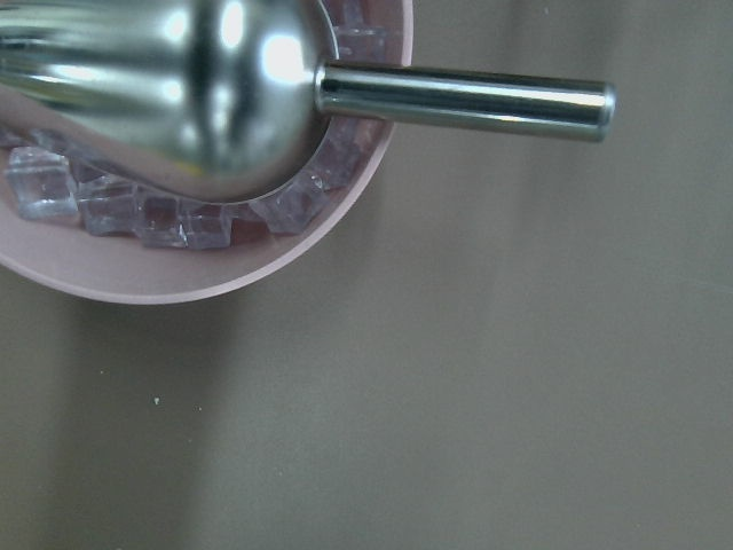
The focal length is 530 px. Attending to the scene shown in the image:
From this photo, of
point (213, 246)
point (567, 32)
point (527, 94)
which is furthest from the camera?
point (567, 32)

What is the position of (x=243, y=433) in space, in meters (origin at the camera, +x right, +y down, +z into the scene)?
(-0.073, 0.094, 0.311)

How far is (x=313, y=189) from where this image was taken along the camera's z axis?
0.727ft

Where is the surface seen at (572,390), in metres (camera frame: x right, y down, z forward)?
(0.120, 0.069, 0.311)

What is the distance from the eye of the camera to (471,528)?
1.056 feet

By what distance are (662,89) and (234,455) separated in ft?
1.043

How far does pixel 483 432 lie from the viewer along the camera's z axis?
1.028 feet

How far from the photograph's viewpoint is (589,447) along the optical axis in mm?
316

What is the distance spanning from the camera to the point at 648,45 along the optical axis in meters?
0.285

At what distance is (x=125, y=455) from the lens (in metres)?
0.312

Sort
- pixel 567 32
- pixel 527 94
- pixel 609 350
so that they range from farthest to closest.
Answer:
pixel 609 350 → pixel 567 32 → pixel 527 94

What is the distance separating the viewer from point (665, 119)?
29.0 centimetres

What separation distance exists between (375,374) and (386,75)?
0.181 metres

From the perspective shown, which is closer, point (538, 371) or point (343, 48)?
point (343, 48)

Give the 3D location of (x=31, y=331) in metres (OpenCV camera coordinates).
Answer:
(-0.192, 0.033, 0.301)

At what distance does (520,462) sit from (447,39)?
0.804ft

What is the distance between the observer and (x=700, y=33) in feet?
0.932

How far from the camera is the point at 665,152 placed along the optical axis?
293 millimetres

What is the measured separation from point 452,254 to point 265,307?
0.111 m

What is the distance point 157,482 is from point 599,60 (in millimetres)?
348

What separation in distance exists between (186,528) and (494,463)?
18.9 cm

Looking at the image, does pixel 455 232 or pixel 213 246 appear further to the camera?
pixel 455 232

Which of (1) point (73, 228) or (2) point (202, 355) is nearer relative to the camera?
(1) point (73, 228)
